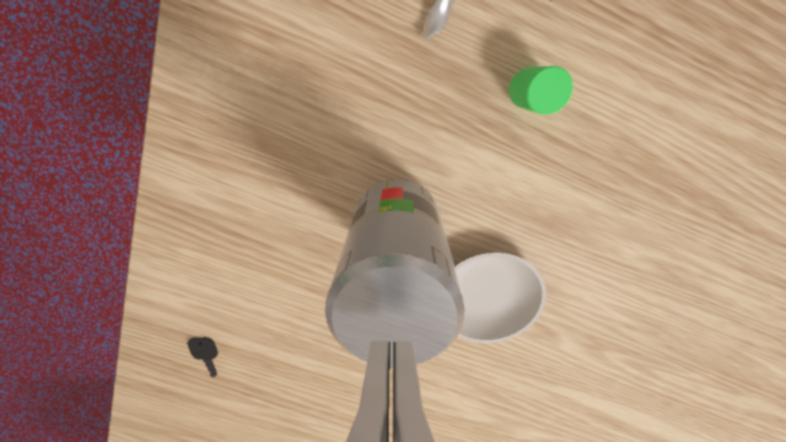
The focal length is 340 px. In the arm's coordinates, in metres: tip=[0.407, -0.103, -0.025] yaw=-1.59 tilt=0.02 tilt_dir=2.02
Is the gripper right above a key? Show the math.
Key: at (204, 351)
Going straight down, the gripper lands at: (392, 322)
Error right in the picture ≈ -0.180 m
Error up in the picture ≈ -0.139 m
Picture right, in the arm's axes = (cos(yaw), sin(yaw)) = (cos(-1.59), sin(-1.59)) = (-0.019, -1.000)
Picture up, in the arm's axes = (-sin(yaw), cos(yaw)) = (1.000, -0.019)
Move = error right · picture right + error up · picture up = -0.180 · (-0.019, -1.000) + (-0.139) · (1.000, -0.019) = (-0.136, 0.183) m
Target = tip + move = (0.407, -0.103) + (-0.136, 0.183) = (0.271, 0.080) m
Distance to move = √((-0.136)² + 0.183²) = 0.228 m
Lined up (within 0.02 m)? 0.228 ≥ 0.02, so no
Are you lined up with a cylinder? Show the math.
Cylinder: at (540, 89)
Going straight down, the gripper lands at: (392, 322)
Error right in the picture ≈ 0.082 m
Error up in the picture ≈ 0.098 m
Picture right, in the arm's axes = (cos(yaw), sin(yaw)) = (cos(-1.59), sin(-1.59)) = (-0.019, -1.000)
Picture up, in the arm's axes = (-sin(yaw), cos(yaw)) = (1.000, -0.019)
Move = error right · picture right + error up · picture up = 0.082 · (-0.019, -1.000) + 0.098 · (1.000, -0.019) = (0.096, -0.084) m
Target = tip + move = (0.407, -0.103) + (0.096, -0.084) = (0.503, -0.187) m
Distance to move = √(0.096² + (-0.084)²) = 0.128 m
Lined up (within 0.02 m)? 0.128 ≥ 0.02, so no
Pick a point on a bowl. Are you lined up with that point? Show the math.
Bowl: at (499, 296)
Going straight down, the gripper lands at: (392, 322)
Error right in the picture ≈ 0.089 m
Error up in the picture ≈ -0.069 m, ignoring height (the point only appears above the landing spot because of the viewpoint)
Picture right, in the arm's axes = (cos(yaw), sin(yaw)) = (cos(-1.59), sin(-1.59)) = (-0.019, -1.000)
Picture up, in the arm's axes = (-sin(yaw), cos(yaw)) = (1.000, -0.019)
Move = error right · picture right + error up · picture up = 0.089 · (-0.019, -1.000) + (-0.069) · (1.000, -0.019) = (-0.071, -0.088) m
Target = tip + move = (0.407, -0.103) + (-0.071, -0.088) = (0.336, -0.191) m
Distance to move = √((-0.071)² + (-0.088)²) = 0.113 m
Lined up (within 0.02 m)? 0.113 ≥ 0.02, so no
